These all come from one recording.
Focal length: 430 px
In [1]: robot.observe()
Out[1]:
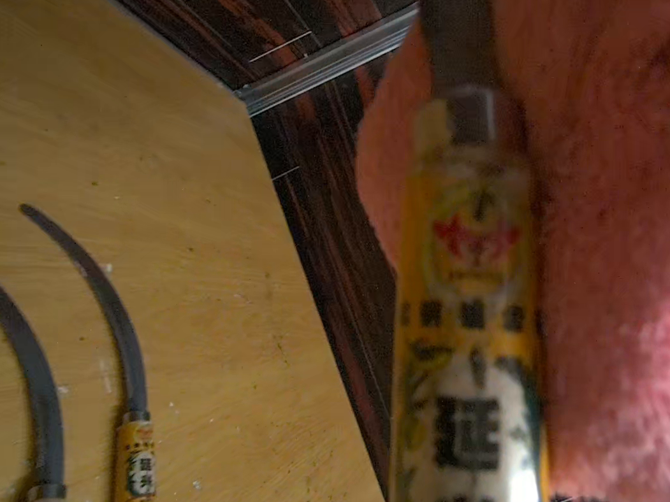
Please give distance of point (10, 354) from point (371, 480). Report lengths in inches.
Straight-line distance, point (10, 354) to point (371, 480): 19.6 in.

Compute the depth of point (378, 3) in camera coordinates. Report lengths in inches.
Point (378, 3) is at a depth of 29.5 in.

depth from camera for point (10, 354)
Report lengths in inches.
The camera is separated from point (10, 354) by 13.0 in.

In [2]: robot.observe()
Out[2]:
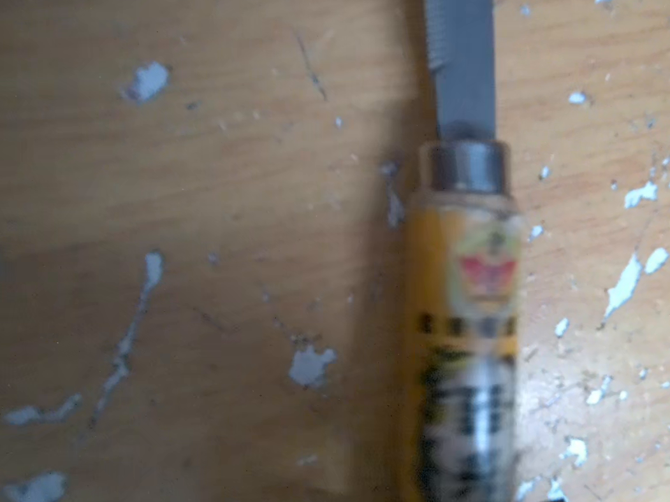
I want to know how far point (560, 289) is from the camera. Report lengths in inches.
Point (560, 289) sits 3.4 in from the camera.

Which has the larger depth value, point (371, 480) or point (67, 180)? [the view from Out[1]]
Looking at point (371, 480) and point (67, 180), the one further back is point (371, 480).

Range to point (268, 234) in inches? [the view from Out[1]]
From where the picture was taken, point (268, 234) is about 27.3 in away.

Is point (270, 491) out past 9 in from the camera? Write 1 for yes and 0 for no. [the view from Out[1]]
1

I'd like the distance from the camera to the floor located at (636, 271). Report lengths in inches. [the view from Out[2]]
From where the picture was taken, the floor located at (636, 271) is about 3.4 in away.

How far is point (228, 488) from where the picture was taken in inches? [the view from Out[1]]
The image puts point (228, 488) at a depth of 16.5 in.

